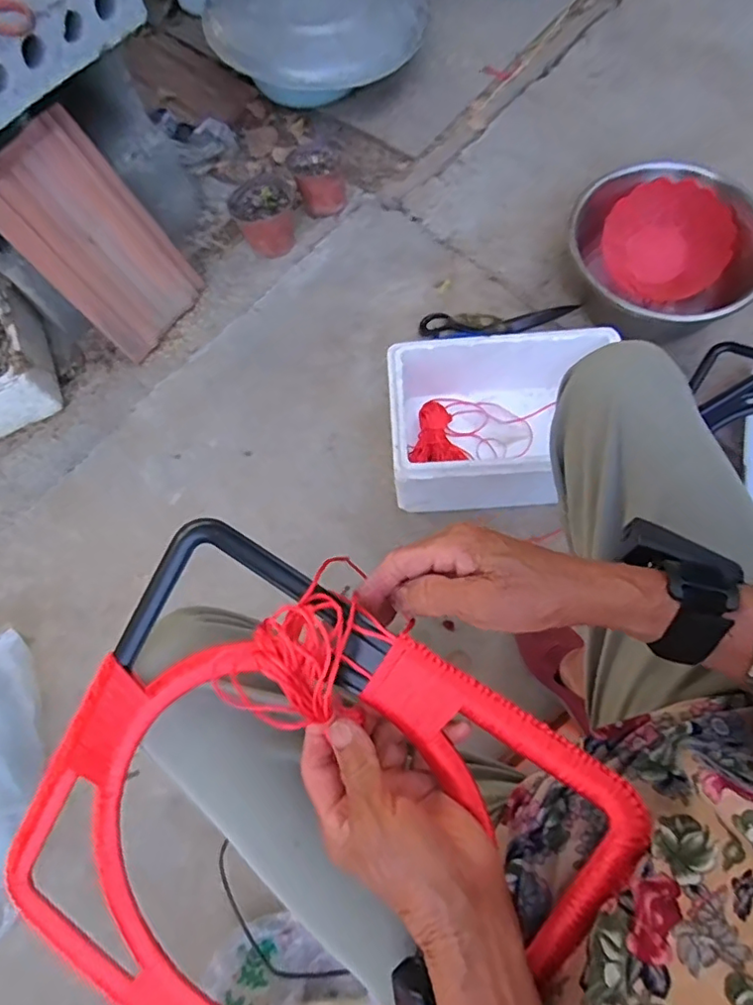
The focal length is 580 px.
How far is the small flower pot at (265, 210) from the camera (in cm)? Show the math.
Opposite edges: (265, 172), (265, 257)
True span: about 16.3 cm
Span in pixels = 257 - 172 = 85 px
Depth = focal length * true span / span in pixels = 580 * 16.3 / 85 = 111.2 cm
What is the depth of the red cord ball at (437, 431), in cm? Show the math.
Opposite edges: (436, 400), (436, 462)
True span: about 9.9 cm
Span in pixels = 462 - 400 = 62 px
Depth = focal length * true span / span in pixels = 580 * 9.9 / 62 = 92.6 cm
